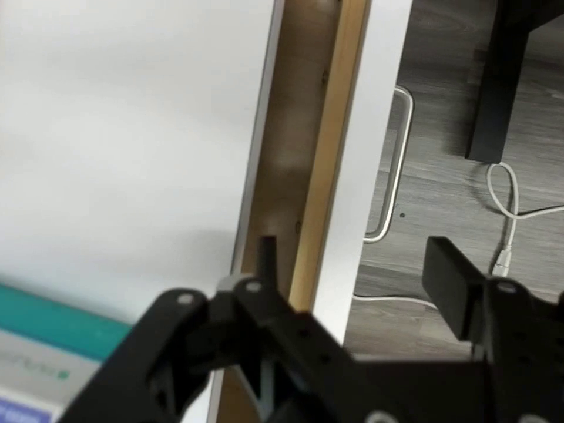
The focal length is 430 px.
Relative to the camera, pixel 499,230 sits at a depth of 1.028 m.
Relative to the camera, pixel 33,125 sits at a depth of 0.179 m.
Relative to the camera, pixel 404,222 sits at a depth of 1.038 m.
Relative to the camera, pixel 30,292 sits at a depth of 0.186 m.
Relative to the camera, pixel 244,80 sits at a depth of 0.173 m.
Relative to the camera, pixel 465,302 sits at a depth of 0.133 m.
